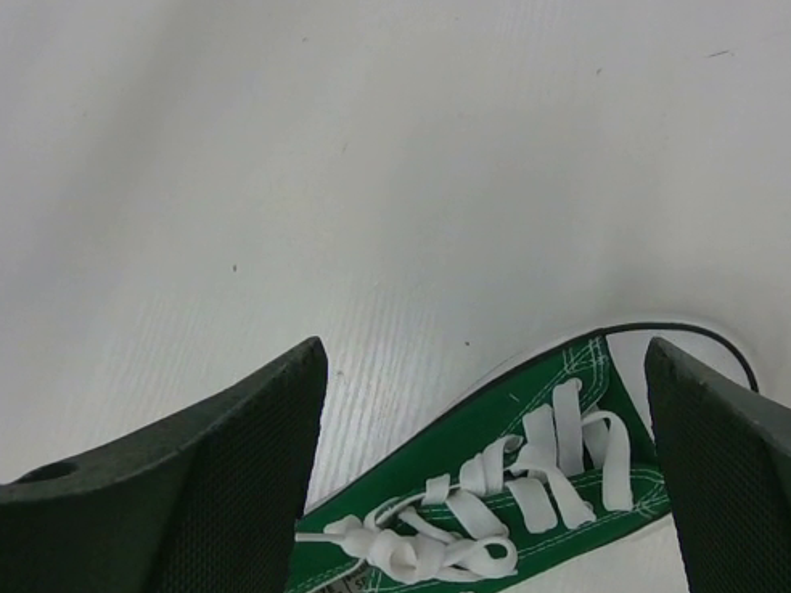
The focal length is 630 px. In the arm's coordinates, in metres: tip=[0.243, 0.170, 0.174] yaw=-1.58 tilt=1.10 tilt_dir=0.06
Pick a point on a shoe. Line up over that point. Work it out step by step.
Shoe: pixel (534, 473)
Spot straight below the gripper: (527, 378)
Error right in the image ≈ 0.004 m
Error up in the image ≈ -0.038 m
Image right, in the arm's axes = (cos(yaw), sin(yaw)) = (cos(-1.58), sin(-1.58)) = (-0.009, -1.000)
Image up, in the arm's axes = (-sin(yaw), cos(yaw)) = (1.000, -0.009)
Move = error right × image right + error up × image up = 0.004 × (-0.009, -1.000) + (-0.038) × (1.000, -0.009) = (-0.038, -0.004) m
New position = tip + move = (0.243, 0.170) + (-0.038, -0.004) = (0.205, 0.166) m
Length of the move = √((-0.038)² + (-0.004)²) = 0.038 m
Lined up to begin with (within 0.02 m)? 0.038 ≥ 0.02, so no
